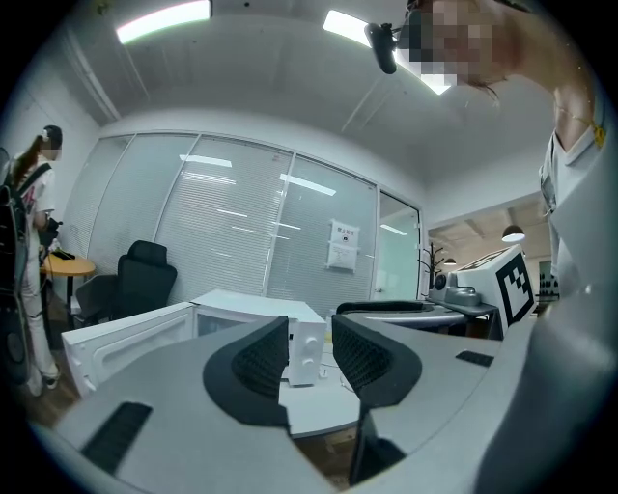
- lens-to-point <209, 318> distance: 0.40 meters.
- camera-to-paper notice @ <345, 240> distance: 1.40 meters.
- range to point <387, 214>: 1.67 meters.
